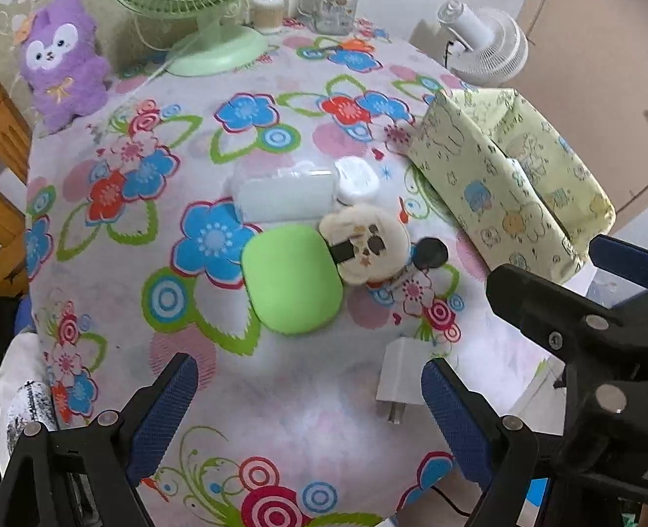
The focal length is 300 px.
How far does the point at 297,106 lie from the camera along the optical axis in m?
0.34

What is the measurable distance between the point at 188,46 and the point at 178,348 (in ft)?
1.43

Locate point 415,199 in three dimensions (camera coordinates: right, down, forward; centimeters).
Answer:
(9.5, -6.7, 29.6)

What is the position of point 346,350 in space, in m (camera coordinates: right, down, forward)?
(0.018, 0.068, 0.227)

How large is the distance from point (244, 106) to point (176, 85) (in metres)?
0.13

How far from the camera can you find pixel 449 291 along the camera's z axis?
25.8cm

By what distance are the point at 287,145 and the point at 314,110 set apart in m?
0.07

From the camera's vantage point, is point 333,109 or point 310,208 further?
point 333,109

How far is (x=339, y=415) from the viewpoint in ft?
0.68

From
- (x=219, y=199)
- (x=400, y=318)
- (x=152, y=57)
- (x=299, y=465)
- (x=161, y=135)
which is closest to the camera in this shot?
(x=299, y=465)

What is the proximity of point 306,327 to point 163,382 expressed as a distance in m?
0.15

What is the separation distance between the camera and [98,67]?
0.908 feet

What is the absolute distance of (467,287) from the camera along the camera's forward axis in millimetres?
261

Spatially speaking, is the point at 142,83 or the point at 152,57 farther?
the point at 152,57

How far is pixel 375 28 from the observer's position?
1.603 feet

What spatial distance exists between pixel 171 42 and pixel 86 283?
0.47 meters

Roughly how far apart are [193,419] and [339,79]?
0.44 m

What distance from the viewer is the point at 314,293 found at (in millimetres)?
236

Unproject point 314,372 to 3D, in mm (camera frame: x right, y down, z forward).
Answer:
(-7, 83, 218)

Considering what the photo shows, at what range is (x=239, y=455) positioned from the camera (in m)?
0.18

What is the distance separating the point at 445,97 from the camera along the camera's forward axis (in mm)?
226

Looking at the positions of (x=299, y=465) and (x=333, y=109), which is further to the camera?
(x=333, y=109)

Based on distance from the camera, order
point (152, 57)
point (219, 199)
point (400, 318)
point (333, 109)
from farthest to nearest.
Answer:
point (152, 57) → point (333, 109) → point (219, 199) → point (400, 318)
